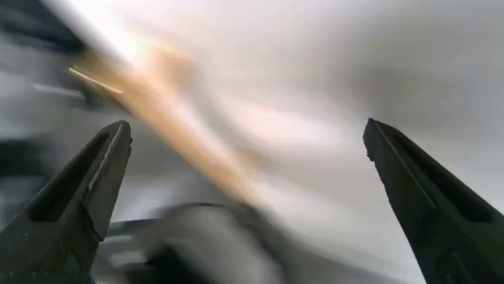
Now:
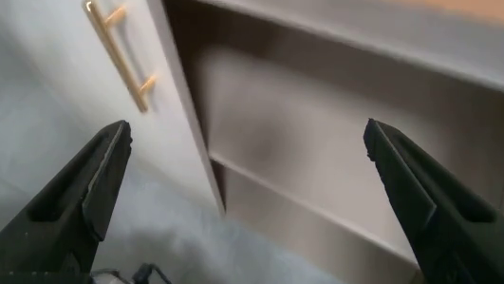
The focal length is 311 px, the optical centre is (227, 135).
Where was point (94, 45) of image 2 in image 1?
out of view
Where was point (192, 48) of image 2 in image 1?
out of view
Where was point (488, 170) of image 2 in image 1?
out of view
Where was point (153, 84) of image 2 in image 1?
out of view
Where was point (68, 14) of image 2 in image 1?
out of view
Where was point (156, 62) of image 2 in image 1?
out of view
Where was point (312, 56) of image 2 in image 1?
out of view
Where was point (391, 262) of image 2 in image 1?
out of view
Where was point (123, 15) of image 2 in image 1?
out of view
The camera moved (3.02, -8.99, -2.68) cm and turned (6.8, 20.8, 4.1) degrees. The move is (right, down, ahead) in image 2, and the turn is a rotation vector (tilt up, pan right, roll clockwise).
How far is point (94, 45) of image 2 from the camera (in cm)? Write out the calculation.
Match in image 1: out of view, so can't triangulate
Depth by eye: about 38.4 cm
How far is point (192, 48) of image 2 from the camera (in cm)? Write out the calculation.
Match in image 1: out of view, so can't triangulate
Depth by eye: about 63.2 cm
